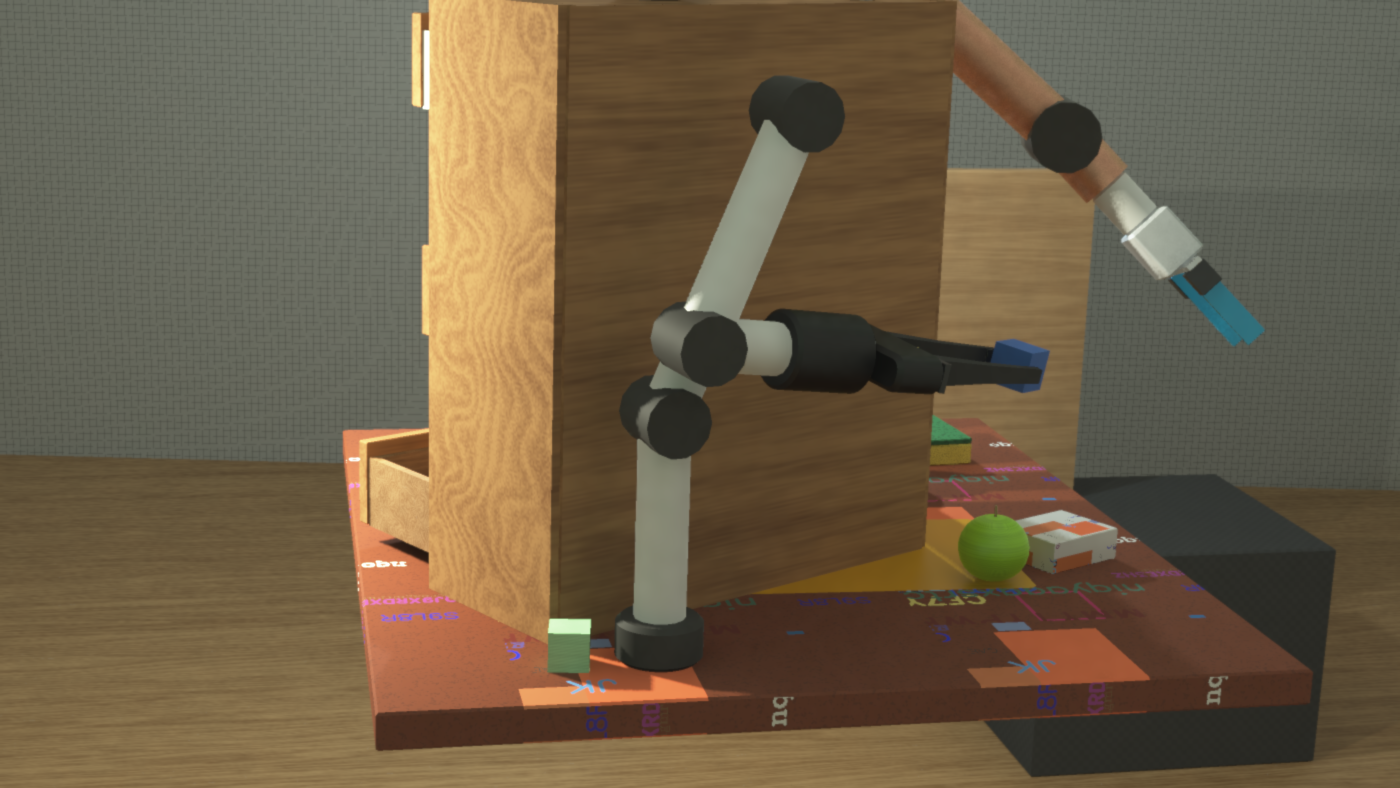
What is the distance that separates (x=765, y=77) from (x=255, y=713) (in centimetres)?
245.3

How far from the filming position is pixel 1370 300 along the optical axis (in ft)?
17.669

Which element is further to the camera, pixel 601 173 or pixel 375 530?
pixel 375 530

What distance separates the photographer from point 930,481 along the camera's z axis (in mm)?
2115

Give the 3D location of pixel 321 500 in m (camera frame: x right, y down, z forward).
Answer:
(-0.947, 0.267, 5.109)

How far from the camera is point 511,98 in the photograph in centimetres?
155.9

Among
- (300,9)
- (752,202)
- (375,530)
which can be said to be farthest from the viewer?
(300,9)

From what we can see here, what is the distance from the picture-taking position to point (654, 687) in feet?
5.040

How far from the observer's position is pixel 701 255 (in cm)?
163.8

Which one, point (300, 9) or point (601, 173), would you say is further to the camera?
point (300, 9)

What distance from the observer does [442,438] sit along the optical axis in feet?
5.556

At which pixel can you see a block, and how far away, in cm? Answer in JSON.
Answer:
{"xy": [569, 645], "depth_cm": 155.5}

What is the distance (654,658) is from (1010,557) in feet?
1.242

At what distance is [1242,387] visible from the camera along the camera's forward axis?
5.436 metres

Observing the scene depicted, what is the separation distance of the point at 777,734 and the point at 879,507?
6.512ft

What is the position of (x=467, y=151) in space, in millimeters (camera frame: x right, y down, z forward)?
(-184, -192, 1612)

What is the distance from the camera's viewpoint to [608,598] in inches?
64.72

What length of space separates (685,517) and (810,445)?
0.236 meters
